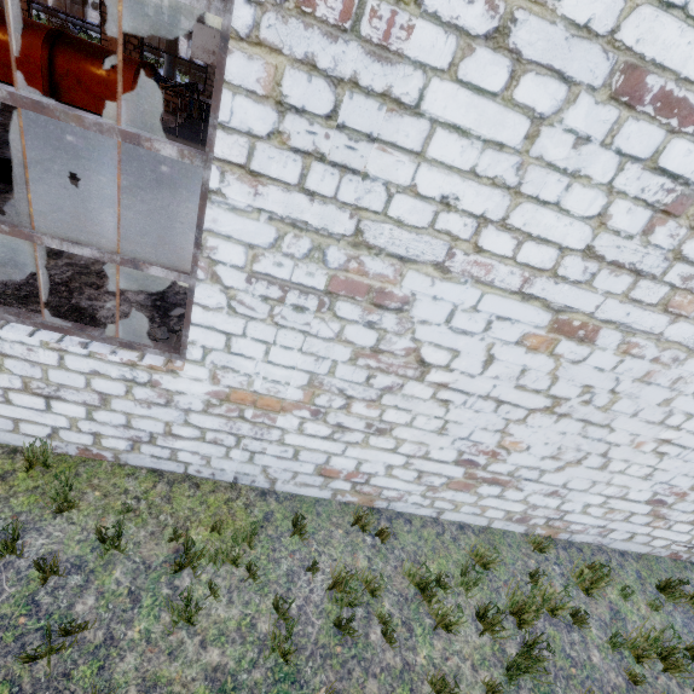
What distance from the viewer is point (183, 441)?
15.4 feet

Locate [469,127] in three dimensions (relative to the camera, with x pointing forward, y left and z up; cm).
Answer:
(276, -88, 159)

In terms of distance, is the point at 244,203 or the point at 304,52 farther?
the point at 244,203

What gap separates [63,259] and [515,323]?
7710 millimetres

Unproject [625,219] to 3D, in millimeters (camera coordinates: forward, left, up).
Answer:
(3223, -2307, 1062)

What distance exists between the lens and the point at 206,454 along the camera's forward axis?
15.9 feet

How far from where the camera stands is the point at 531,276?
11.5 ft

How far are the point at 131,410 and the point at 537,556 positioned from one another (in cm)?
605

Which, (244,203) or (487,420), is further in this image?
(487,420)

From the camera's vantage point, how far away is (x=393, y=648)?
436cm

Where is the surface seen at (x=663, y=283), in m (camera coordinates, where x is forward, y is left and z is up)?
(3.61, -2.91, 0.59)

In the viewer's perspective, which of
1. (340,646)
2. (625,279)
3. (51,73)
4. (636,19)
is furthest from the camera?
(51,73)

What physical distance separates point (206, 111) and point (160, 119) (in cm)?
263

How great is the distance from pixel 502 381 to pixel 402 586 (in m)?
2.87

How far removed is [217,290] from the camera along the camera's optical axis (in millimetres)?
3474

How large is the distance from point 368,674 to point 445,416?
9.10ft

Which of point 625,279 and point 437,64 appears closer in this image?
point 437,64

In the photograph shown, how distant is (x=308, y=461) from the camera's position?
499 cm

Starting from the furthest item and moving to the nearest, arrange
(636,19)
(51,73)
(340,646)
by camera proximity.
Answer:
1. (51,73)
2. (340,646)
3. (636,19)

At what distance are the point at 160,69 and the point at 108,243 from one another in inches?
1245

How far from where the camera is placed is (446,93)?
2.63 m

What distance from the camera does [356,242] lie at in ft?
10.7

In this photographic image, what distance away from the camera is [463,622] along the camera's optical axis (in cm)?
452
